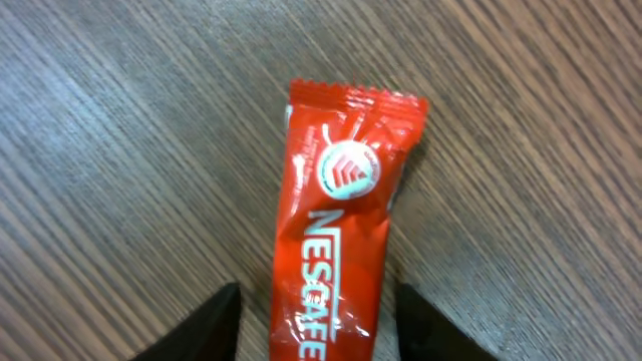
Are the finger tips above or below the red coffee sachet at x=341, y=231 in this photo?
below
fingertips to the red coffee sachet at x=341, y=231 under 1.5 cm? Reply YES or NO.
NO
